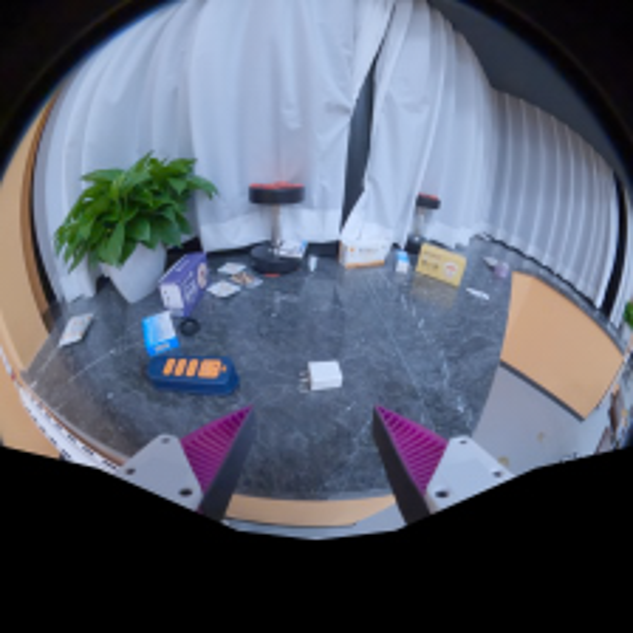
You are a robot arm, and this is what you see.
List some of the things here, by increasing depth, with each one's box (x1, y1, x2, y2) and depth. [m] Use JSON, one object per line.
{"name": "dark blue power strip", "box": [147, 356, 240, 396], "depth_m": 0.362}
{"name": "white power adapter", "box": [308, 362, 342, 390], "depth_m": 0.406}
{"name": "blue box", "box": [141, 311, 181, 356], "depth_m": 0.443}
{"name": "black ring", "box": [181, 316, 201, 336], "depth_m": 0.502}
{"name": "purple box", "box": [158, 252, 209, 316], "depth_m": 0.508}
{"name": "white packet", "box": [206, 283, 240, 297], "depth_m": 0.645}
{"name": "black bar stool", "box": [249, 181, 305, 274], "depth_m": 0.720}
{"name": "yellow box", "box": [415, 243, 466, 285], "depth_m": 0.788}
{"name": "white orange box", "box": [339, 240, 390, 268], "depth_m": 0.832}
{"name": "black bar stool", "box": [407, 192, 441, 254], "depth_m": 0.891}

